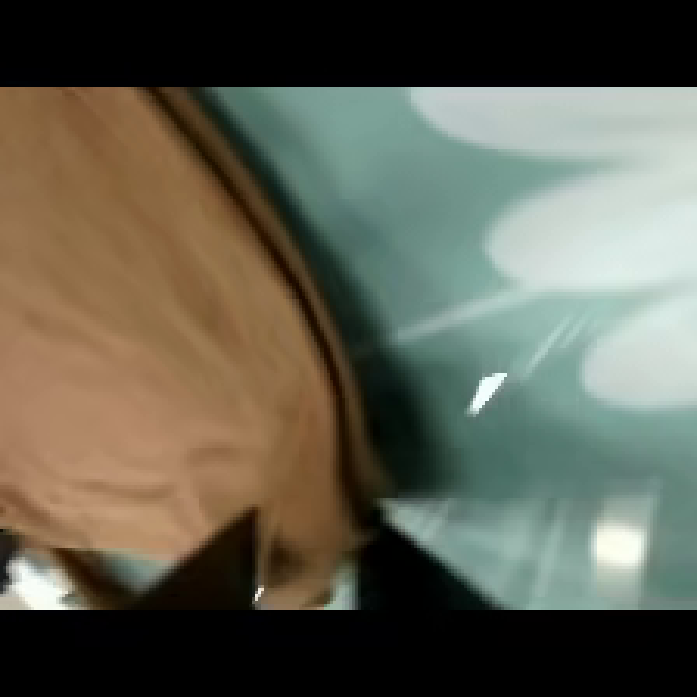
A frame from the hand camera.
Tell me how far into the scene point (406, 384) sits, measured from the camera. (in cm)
Looks like 14.6 centimeters.
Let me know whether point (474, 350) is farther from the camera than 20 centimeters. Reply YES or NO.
NO
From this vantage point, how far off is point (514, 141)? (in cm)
Around 9.4 centimeters.
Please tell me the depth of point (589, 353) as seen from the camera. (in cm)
About 11.3 centimeters.
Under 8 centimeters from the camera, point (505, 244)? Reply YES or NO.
NO
